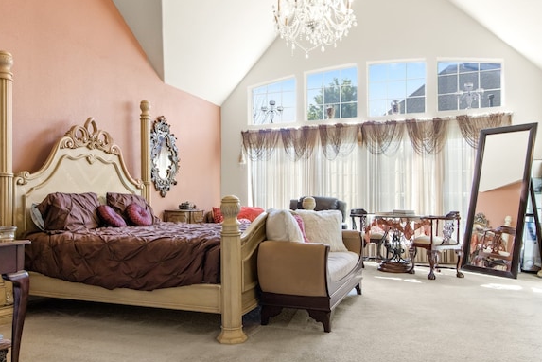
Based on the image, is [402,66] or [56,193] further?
[402,66]

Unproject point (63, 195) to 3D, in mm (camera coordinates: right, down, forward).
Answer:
(-1984, 141, 4044)

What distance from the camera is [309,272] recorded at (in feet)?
10.3

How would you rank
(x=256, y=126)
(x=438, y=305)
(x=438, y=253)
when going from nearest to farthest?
(x=438, y=305)
(x=438, y=253)
(x=256, y=126)

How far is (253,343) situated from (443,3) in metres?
5.95

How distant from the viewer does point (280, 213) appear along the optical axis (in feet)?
10.9

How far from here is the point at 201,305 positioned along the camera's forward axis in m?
3.10

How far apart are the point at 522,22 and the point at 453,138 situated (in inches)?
70.9

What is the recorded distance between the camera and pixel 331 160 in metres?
7.16

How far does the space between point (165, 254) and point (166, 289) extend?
0.85 ft

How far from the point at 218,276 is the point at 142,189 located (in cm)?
284

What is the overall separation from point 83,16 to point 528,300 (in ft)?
18.2

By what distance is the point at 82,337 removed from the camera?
304 cm

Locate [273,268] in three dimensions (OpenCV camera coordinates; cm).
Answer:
(2, 66, 322)

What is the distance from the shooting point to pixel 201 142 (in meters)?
7.29

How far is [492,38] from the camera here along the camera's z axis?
637 cm

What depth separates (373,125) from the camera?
686 centimetres

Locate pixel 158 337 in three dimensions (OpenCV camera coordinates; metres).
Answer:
(-0.81, 1.12, 3.04)

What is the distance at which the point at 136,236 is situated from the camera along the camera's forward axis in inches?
137

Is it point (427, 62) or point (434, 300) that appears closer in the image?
point (434, 300)

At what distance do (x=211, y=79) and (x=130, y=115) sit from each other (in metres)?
1.93

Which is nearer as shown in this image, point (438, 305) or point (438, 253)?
point (438, 305)

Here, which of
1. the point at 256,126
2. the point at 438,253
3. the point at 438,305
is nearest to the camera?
the point at 438,305
